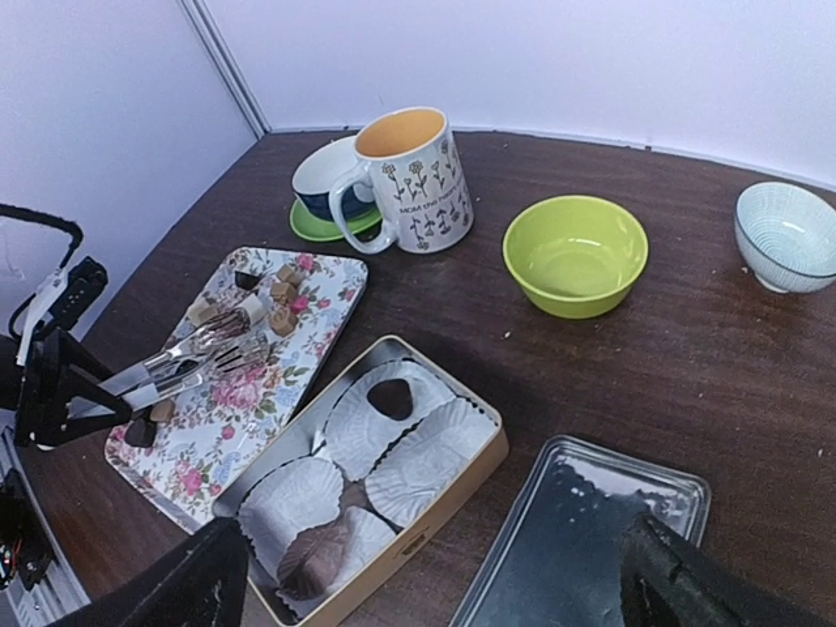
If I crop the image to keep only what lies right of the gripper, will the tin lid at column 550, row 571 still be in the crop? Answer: yes
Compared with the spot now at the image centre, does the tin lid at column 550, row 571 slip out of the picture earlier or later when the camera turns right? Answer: later
